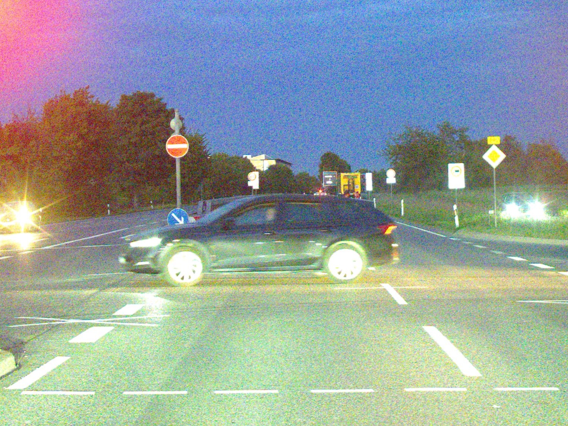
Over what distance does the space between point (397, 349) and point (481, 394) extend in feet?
9.66

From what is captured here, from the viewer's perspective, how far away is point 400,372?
36.8 ft

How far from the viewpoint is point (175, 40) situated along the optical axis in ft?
115

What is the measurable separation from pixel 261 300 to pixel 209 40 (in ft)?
56.9

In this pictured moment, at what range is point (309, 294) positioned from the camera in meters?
19.6

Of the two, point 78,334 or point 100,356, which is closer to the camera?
point 100,356

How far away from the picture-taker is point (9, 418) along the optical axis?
890cm

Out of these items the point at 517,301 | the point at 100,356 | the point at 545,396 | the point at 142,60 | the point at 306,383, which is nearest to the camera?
the point at 545,396

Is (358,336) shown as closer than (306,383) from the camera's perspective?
No

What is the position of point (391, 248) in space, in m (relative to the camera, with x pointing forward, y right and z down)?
(21.95, 1.79, 0.59)

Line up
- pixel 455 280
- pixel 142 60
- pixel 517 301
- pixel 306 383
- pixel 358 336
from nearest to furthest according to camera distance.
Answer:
pixel 306 383 < pixel 358 336 < pixel 517 301 < pixel 455 280 < pixel 142 60

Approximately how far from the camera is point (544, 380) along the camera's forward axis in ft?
35.8

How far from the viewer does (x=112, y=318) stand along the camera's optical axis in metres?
16.0

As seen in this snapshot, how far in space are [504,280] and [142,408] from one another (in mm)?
14243

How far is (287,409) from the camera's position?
9263mm

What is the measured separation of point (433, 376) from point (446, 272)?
1444cm

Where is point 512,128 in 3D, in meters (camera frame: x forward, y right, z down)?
(45.62, 7.90, -2.90)

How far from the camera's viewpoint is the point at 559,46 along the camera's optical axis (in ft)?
148

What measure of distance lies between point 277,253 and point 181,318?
5768mm

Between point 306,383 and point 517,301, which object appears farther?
point 517,301

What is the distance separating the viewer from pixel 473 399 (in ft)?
32.0

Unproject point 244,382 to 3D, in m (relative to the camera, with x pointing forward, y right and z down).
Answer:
(10.60, -0.32, 1.35)

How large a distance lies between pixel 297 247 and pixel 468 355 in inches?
375
